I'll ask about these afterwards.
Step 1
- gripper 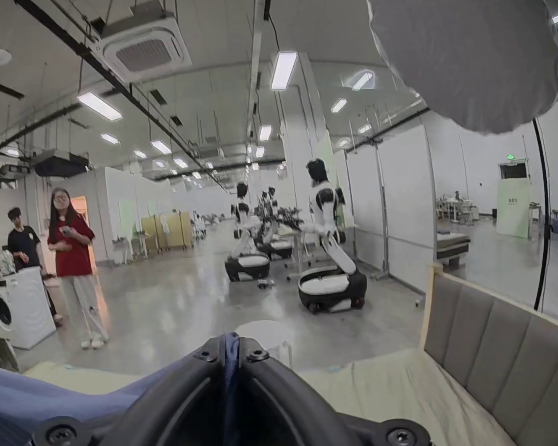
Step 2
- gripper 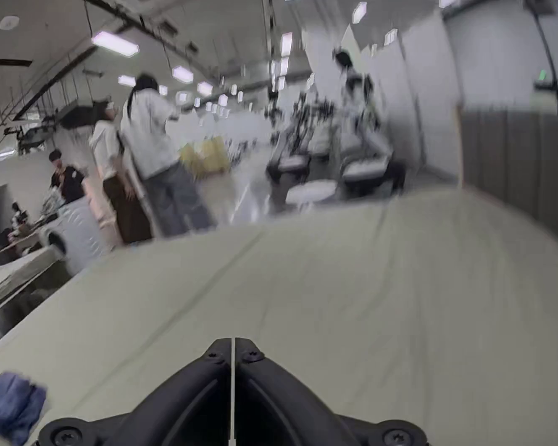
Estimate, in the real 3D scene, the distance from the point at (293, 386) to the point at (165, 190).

A string stretched from the point at (293, 386) to the point at (165, 190) would measure 1.94 meters.

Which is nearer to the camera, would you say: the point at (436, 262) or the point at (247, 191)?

Measured from the camera, the closer of the point at (436, 262) and the point at (247, 191) is the point at (436, 262).

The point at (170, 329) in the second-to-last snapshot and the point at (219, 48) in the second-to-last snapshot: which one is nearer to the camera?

Comparing the point at (170, 329) in the second-to-last snapshot with the point at (219, 48) in the second-to-last snapshot, the nearer to the camera is the point at (170, 329) in the second-to-last snapshot.

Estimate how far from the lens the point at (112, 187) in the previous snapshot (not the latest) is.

From where the picture was taken, the point at (112, 187) in the previous snapshot (not the latest) is about 5.82 meters away.

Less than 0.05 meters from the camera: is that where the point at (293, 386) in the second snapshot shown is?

nope

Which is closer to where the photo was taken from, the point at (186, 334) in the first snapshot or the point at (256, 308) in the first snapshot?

Of the point at (186, 334) in the first snapshot and the point at (256, 308) in the first snapshot, the shallower in depth is the point at (186, 334) in the first snapshot.

